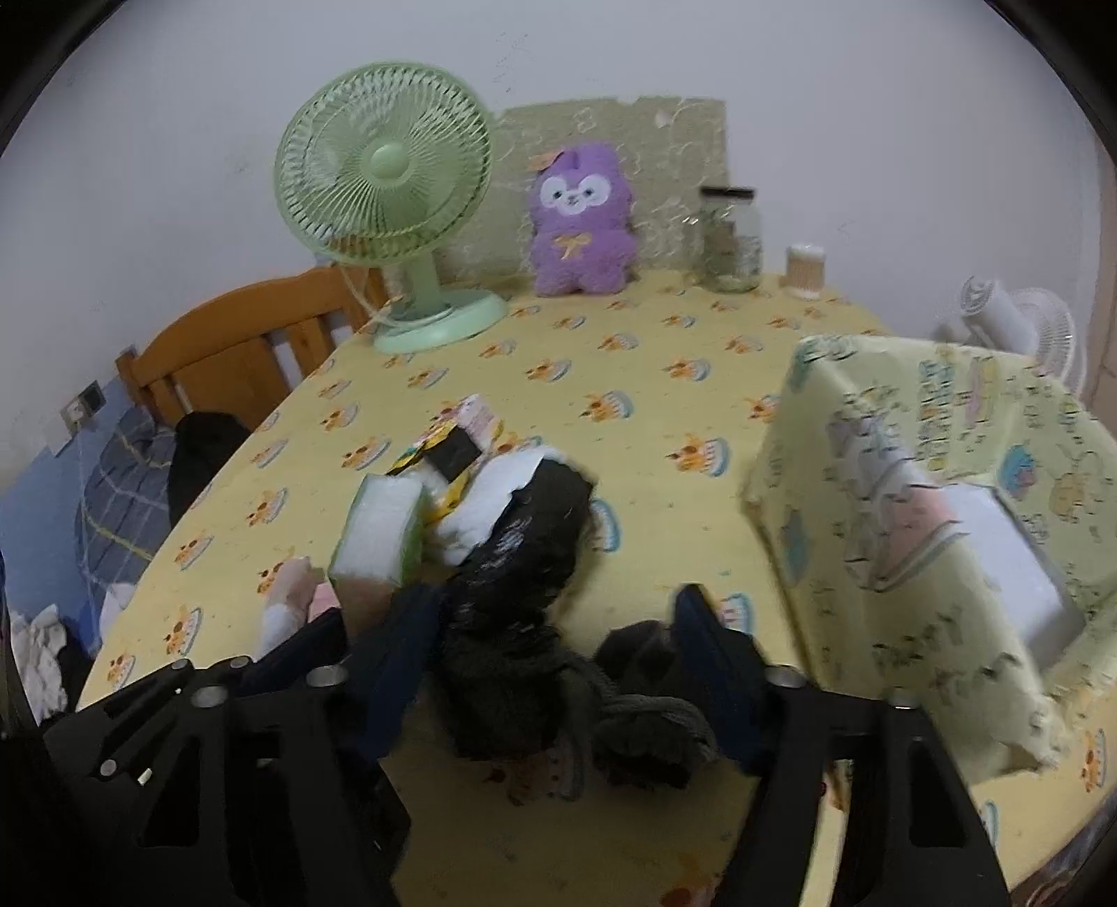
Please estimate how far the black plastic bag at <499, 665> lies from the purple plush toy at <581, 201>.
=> Roughly 0.521 metres.
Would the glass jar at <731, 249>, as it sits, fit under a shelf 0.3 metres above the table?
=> Yes.
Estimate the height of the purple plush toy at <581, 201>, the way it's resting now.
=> Roughly 0.182 metres.
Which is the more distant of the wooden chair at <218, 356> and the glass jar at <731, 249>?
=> The wooden chair.
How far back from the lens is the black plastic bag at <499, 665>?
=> Roughly 0.113 metres.
